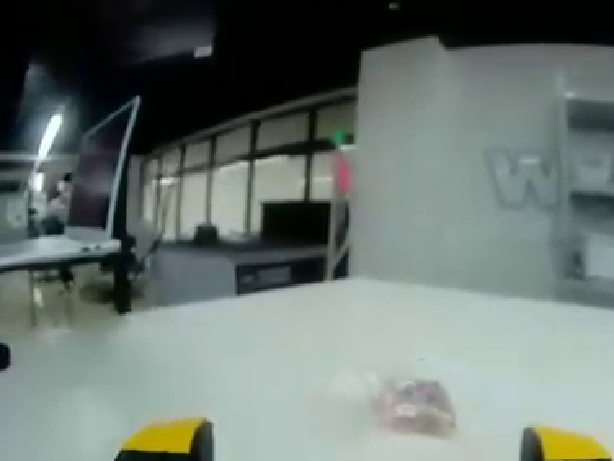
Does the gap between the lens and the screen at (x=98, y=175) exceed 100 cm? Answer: no
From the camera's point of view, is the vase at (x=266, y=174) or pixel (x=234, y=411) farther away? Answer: No vase in view, so I can't say.
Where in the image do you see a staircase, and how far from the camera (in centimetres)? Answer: No staircase in view, so I can't say.
